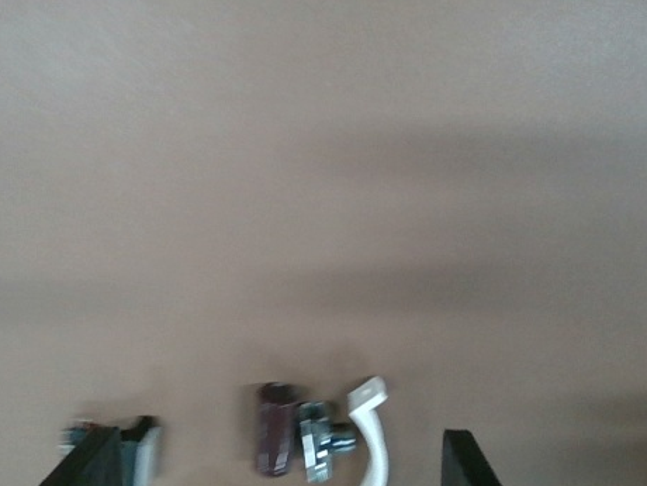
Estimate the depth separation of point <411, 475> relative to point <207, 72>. Approx. 9 centimetres
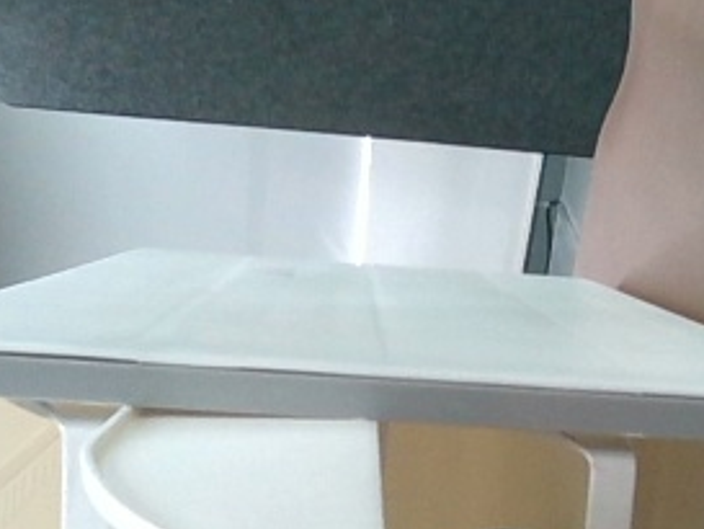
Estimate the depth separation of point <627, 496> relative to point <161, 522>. Approx. 7 centimetres
